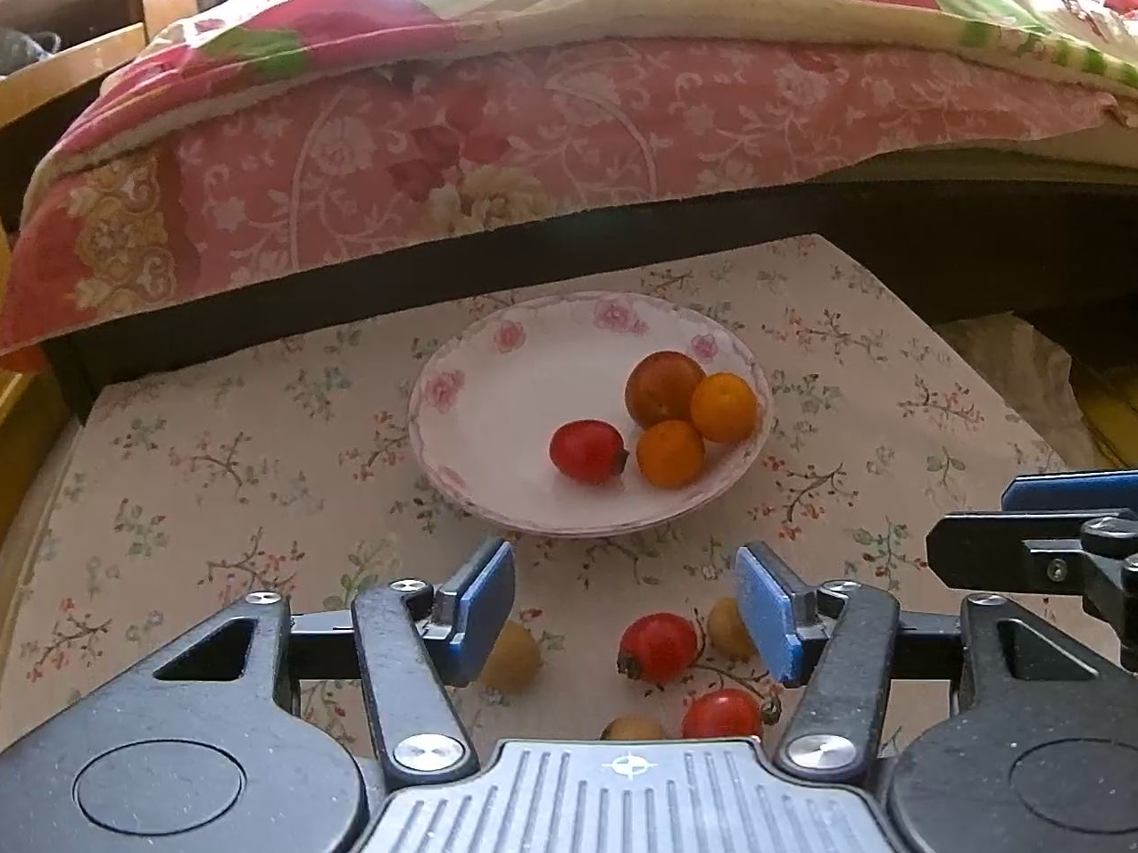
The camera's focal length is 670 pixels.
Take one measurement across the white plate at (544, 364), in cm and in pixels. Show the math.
Physical size ≈ 18.0 cm
Opposite edges: (409, 414), (773, 414)
Size in pixels = 773 − 409 = 364 px
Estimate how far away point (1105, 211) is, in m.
0.607
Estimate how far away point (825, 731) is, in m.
0.062
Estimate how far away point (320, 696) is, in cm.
23.4
